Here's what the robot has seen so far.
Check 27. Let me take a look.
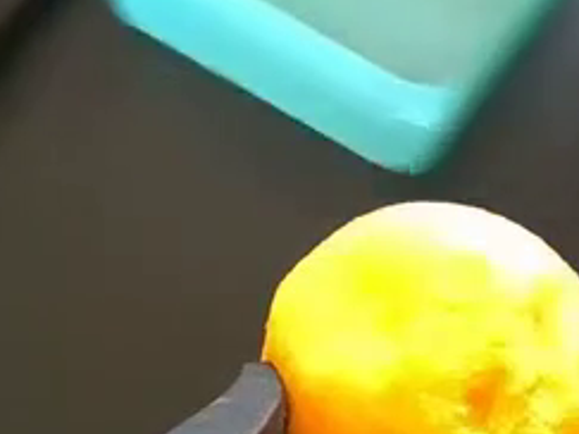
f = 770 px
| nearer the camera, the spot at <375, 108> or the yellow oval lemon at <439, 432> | the yellow oval lemon at <439, 432> |
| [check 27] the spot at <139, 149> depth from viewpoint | 0.34 meters |
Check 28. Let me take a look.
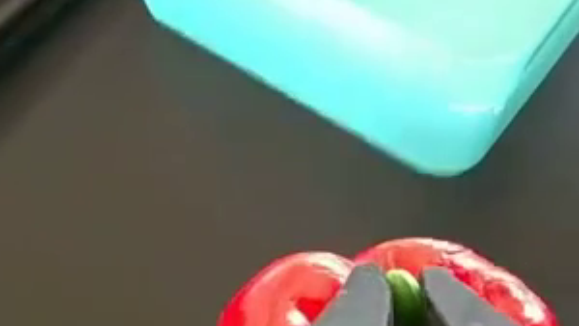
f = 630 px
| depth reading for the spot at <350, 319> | 0.08 meters |
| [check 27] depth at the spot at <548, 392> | 0.09 meters |
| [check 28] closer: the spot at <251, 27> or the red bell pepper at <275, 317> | the red bell pepper at <275, 317> |
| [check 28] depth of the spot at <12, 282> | 0.21 meters |
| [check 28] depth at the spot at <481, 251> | 0.21 meters |
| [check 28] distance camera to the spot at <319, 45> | 0.22 meters |
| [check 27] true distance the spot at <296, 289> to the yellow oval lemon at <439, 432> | 0.03 meters |
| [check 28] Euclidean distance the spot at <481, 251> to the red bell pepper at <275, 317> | 0.12 meters |
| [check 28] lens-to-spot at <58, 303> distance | 0.21 meters |
